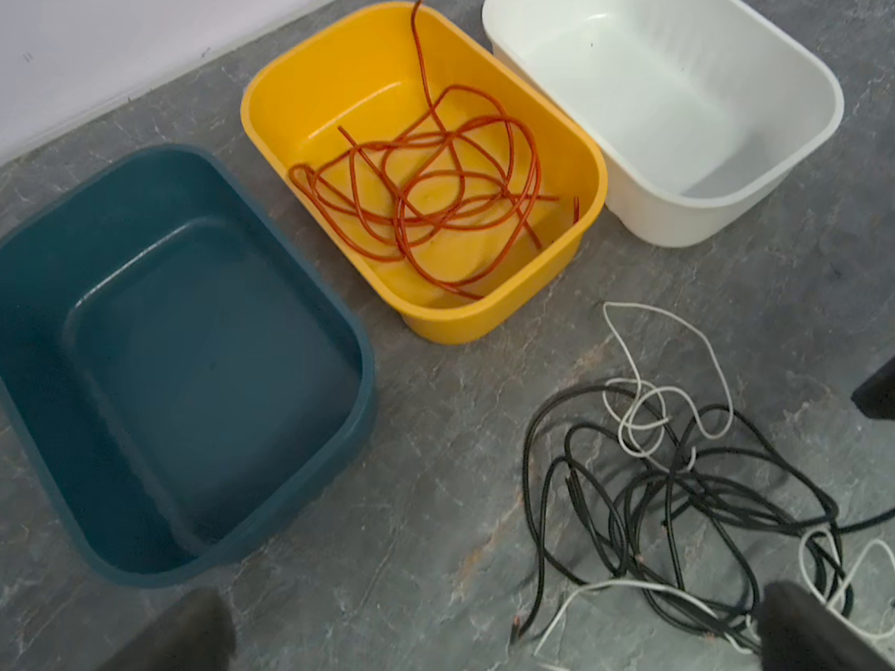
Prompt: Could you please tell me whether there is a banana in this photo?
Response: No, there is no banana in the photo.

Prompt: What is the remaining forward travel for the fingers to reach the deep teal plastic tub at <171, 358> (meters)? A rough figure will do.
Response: 0.25

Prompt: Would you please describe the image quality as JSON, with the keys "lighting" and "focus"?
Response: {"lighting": "somewhat dim and uneven", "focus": "slightly soft"}

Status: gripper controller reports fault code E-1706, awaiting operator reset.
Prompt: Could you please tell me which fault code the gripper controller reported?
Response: Fault code E-1706

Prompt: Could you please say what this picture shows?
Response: Three plastic tubs in teal, yellow and white sit on a grey marbled surface, with red wire in the yellow tub and black and white wires lying loose nearby.

